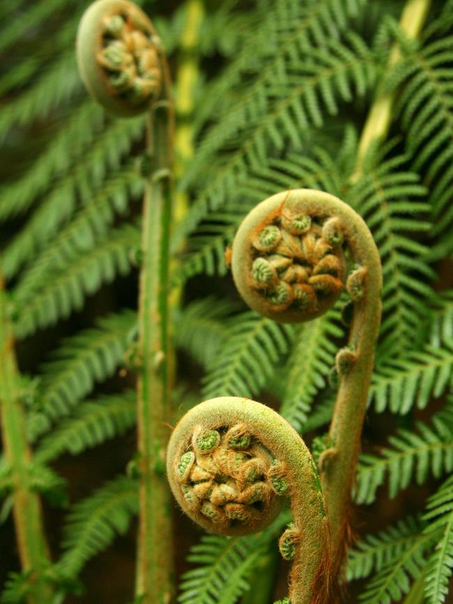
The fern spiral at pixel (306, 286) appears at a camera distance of 49.9 centimetres.
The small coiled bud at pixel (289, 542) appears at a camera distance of 46.4 centimetres.
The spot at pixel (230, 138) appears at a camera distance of 72.9 centimetres.
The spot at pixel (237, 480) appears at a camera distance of 46.8 centimetres.
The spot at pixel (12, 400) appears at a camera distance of 65.0 centimetres.
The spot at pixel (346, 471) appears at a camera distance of 50.5 centimetres.
